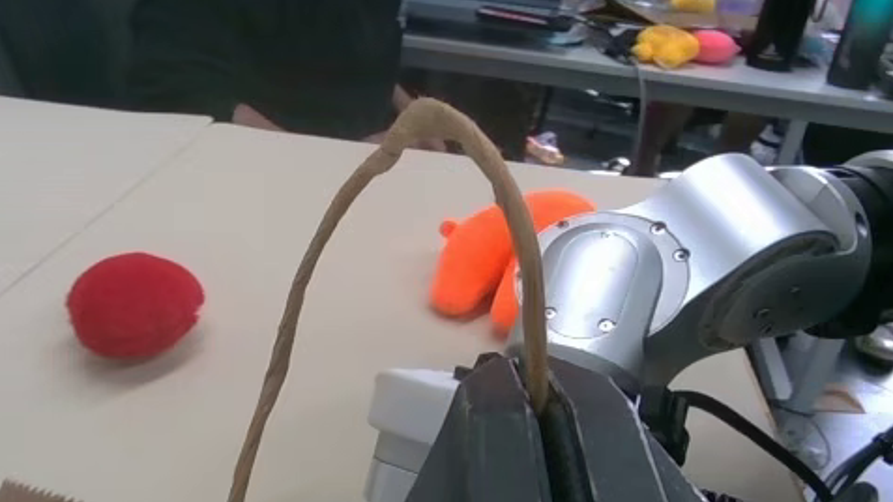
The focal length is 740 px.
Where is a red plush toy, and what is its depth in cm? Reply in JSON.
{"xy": [133, 304], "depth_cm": 35.9}
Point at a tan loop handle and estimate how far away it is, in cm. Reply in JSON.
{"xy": [403, 133], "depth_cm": 11.5}
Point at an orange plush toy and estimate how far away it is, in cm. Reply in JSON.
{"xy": [478, 265], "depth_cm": 43.4}
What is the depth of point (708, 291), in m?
0.229
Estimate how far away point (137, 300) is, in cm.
36.0
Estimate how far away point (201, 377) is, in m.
0.360
